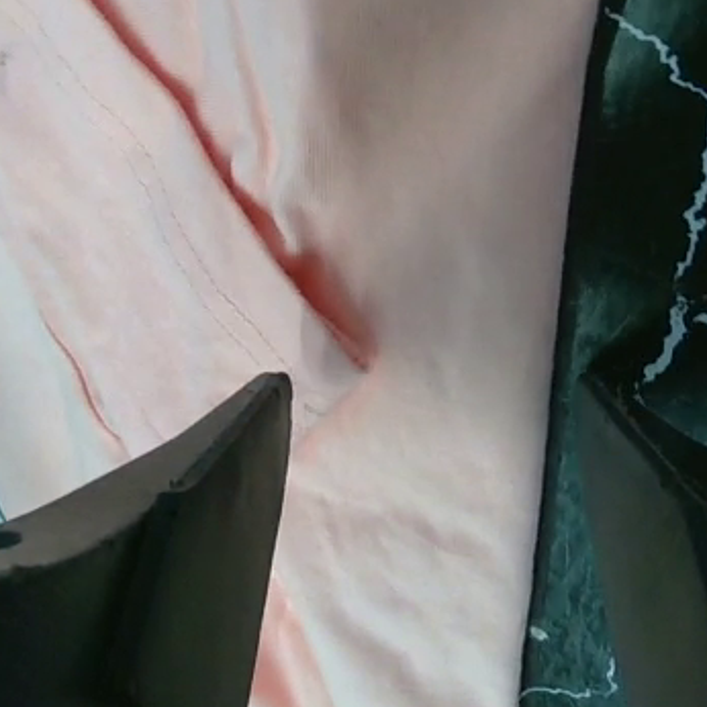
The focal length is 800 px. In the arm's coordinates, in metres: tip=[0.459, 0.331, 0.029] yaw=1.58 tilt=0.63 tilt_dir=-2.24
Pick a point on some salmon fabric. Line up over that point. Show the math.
Salmon fabric: at (189, 80)
Going straight down, the gripper lands at: (460, 357)
Gap right in the picture ≈ -0.063 m
Gap up in the picture ≈ 0.048 m
Picture right, in the arm's axes = (cos(yaw), sin(yaw)) = (cos(1.58), sin(1.58)) = (-0.009, 1.000)
Picture up, in the arm's axes = (-sin(yaw), cos(yaw)) = (-1.000, -0.009)
Move = gap right × picture right + gap up × picture up = -0.063 × (-0.009, 1.000) + 0.048 × (-1.000, -0.009) = (-0.047, -0.063) m
Target = tip + move = (0.459, 0.331) + (-0.047, -0.063) = (0.412, 0.268) m
Distance to move = √((-0.047)² + (-0.063)²) = 0.079 m
Lined up before the move (within 0.02 m)? 0.079 ≥ 0.02, so no
